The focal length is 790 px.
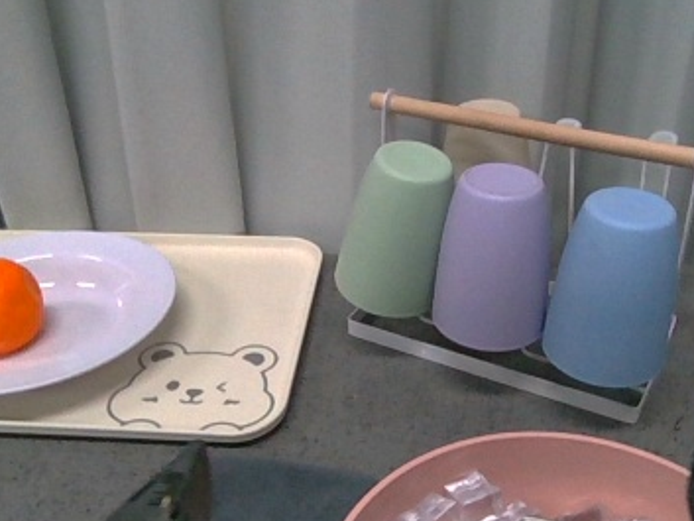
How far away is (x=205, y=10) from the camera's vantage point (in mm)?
628

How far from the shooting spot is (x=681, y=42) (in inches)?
24.69

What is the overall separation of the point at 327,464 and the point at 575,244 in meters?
0.207

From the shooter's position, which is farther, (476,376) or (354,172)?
(354,172)

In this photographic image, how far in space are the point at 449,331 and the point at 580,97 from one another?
292 millimetres

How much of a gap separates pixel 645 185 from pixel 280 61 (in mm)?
311

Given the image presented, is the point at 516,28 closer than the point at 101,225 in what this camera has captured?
Yes

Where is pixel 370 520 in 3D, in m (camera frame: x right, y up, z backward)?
(0.011, -0.115, -0.344)

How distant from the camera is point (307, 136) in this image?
0.692m

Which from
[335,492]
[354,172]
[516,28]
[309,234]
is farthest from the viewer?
[309,234]

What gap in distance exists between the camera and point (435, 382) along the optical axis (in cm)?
56.8

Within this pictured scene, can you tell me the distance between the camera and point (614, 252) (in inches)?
17.30

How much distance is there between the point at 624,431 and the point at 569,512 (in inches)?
6.48

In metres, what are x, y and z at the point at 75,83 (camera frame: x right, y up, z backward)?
(-0.237, 0.154, -0.694)

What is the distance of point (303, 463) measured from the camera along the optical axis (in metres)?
0.500

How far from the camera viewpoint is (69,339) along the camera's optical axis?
2.037ft

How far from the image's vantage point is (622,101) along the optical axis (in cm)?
68.4

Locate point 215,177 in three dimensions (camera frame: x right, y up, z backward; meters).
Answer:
(-0.118, 0.074, -0.713)

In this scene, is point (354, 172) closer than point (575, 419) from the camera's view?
No

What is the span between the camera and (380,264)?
0.533 metres

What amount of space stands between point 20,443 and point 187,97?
1.003 ft

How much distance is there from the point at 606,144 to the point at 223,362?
0.316 metres

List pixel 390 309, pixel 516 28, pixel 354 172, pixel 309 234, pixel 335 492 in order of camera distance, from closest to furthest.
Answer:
1. pixel 335 492
2. pixel 390 309
3. pixel 516 28
4. pixel 354 172
5. pixel 309 234
